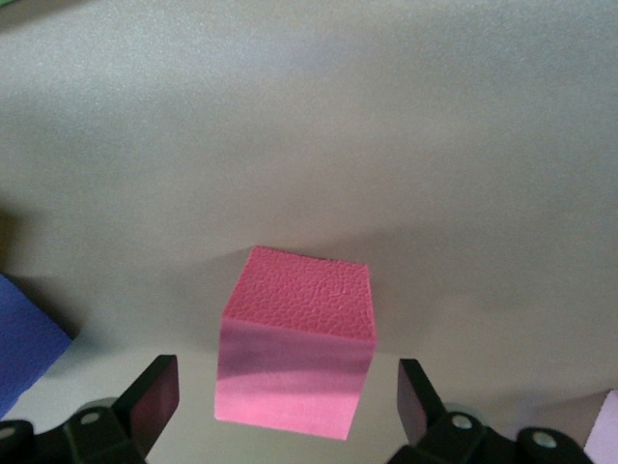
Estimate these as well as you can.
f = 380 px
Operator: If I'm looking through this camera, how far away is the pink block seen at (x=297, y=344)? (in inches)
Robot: Its depth is about 5.7 inches.
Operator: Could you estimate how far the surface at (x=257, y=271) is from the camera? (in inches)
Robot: Somewhere near 6.8 inches.
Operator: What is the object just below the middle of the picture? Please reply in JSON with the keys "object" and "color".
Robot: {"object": "block", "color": "pink"}
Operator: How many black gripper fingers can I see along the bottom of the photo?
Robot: Two gripper fingers
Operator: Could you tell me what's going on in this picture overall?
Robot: A gripper is hovering over a plain, pale grey surface with its jaws open near a textured pink block. Parts of other colored objects, including a blue one on the left and a pale pinkish-purple one on the right, peek in at the edges. Soft shadows fall across the surface.
